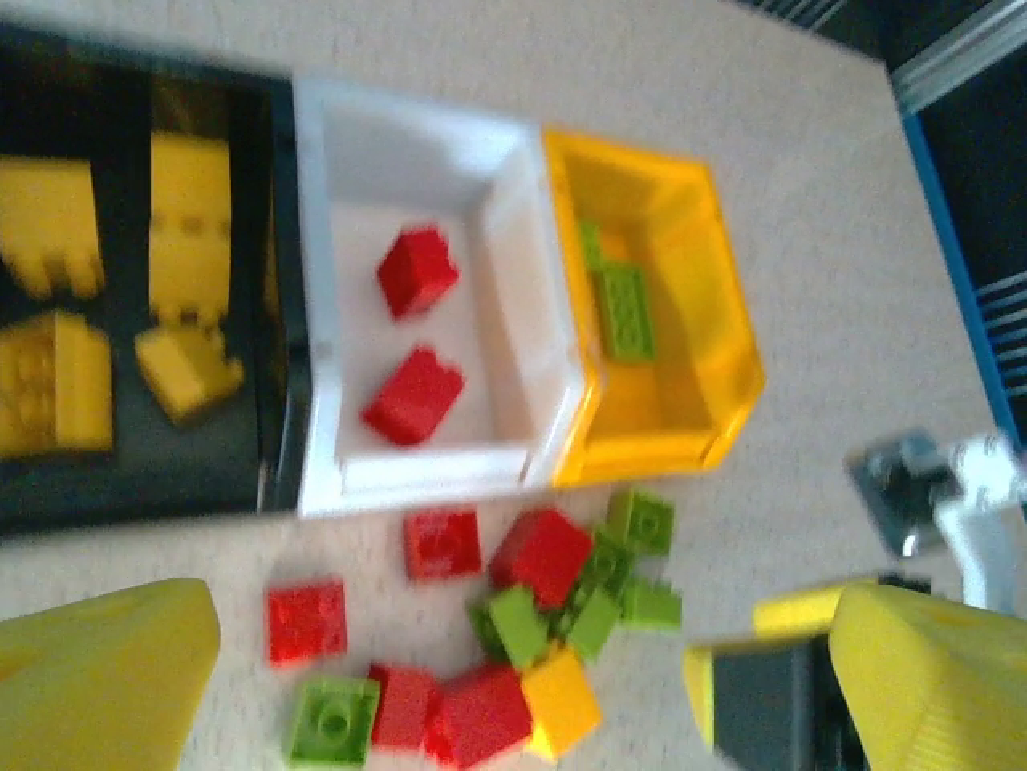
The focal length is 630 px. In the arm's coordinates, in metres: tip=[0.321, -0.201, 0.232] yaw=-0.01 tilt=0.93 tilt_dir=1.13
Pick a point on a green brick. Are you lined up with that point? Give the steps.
Green brick: pixel (332, 723)
Going straight down, the gripper lands at: (293, 609)
Gap right in the picture ≈ 0.021 m
Gap up in the picture ≈ -0.045 m
Picture right, in the arm's axes = (cos(yaw), sin(yaw)) = (cos(-0.01), sin(-0.01)) = (1.000, -0.010)
Picture up, in the arm's axes = (-sin(yaw), cos(yaw)) = (0.010, 1.000)
Move = gap right · picture right + gap up · picture up = 0.021 · (1.000, -0.010) + (-0.045) · (0.010, 1.000) = (0.021, -0.045) m
Goal = tip + move = (0.321, -0.201) + (0.021, -0.045) = (0.342, -0.246) m
Distance to move = √(0.021² + (-0.045)²) = 0.050 m
Lined up (within 0.02 m)? 0.050 ≥ 0.02, so no
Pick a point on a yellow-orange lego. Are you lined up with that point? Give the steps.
Yellow-orange lego: pixel (55, 360)
Going straight down, the gripper lands at: (293, 609)
Gap right in the picture ≈ -0.100 m
Gap up in the picture ≈ 0.086 m
Picture right, in the arm's axes = (cos(yaw), sin(yaw)) = (cos(-0.01), sin(-0.01)) = (1.000, -0.010)
Picture up, in the arm's axes = (-sin(yaw), cos(yaw)) = (0.010, 1.000)
Move = gap right · picture right + gap up · picture up = -0.100 · (1.000, -0.010) + 0.086 · (0.010, 1.000) = (-0.099, 0.087) m
Goal = tip + move = (0.321, -0.201) + (-0.099, 0.087) = (0.222, -0.114) m
Distance to move = √((-0.099)² + 0.087²) = 0.132 m
Lined up (within 0.02 m)? 0.132 ≥ 0.02, so no
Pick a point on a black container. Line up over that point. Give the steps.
Black container: pixel (90, 100)
Going straight down, the gripper lands at: (293, 609)
Gap right in the picture ≈ -0.107 m
Gap up in the picture ≈ 0.189 m
Picture right, in the arm's axes = (cos(yaw), sin(yaw)) = (cos(-0.01), sin(-0.01)) = (1.000, -0.010)
Picture up, in the arm's axes = (-sin(yaw), cos(yaw)) = (0.010, 1.000)
Move = gap right · picture right + gap up · picture up = -0.107 · (1.000, -0.010) + 0.189 · (0.010, 1.000) = (-0.105, 0.190) m
Goal = tip + move = (0.321, -0.201) + (-0.105, 0.190) = (0.216, -0.011) m
Distance to move = √((-0.105)² + 0.190²) = 0.217 m
Lined up already (within 0.02 m)? 0.217 ≥ 0.02, so no
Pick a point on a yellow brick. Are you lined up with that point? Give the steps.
Yellow brick: pixel (557, 691)
Going straight down, the gripper lands at: (293, 609)
Gap right in the picture ≈ 0.120 m
Gap up in the picture ≈ -0.035 m
Picture right, in the arm's axes = (cos(yaw), sin(yaw)) = (cos(-0.01), sin(-0.01)) = (1.000, -0.010)
Picture up, in the arm's axes = (-sin(yaw), cos(yaw)) = (0.010, 1.000)
Move = gap right · picture right + gap up · picture up = 0.120 · (1.000, -0.010) + (-0.035) · (0.010, 1.000) = (0.120, -0.036) m
Goal = tip + move = (0.321, -0.201) + (0.120, -0.036) = (0.441, -0.237) m
Distance to move = √(0.120² + (-0.036)²) = 0.125 m
Lined up (within 0.02 m)? 0.125 ≥ 0.02, so no
